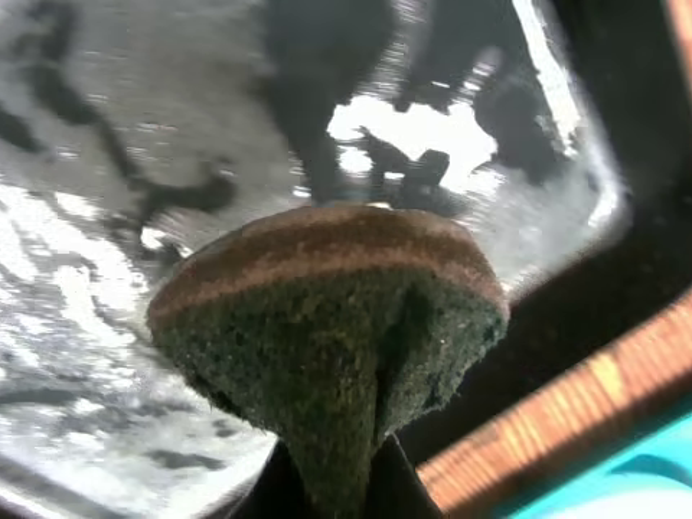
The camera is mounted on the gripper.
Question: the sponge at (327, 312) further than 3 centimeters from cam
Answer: Yes

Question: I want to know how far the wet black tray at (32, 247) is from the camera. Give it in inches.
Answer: 5.4 inches

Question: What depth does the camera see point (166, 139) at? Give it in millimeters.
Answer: 131 millimeters

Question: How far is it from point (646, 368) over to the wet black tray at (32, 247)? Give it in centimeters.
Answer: 25.8 centimeters

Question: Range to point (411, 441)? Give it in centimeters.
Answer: 16.8 centimeters

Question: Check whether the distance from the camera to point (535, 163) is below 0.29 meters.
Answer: Yes

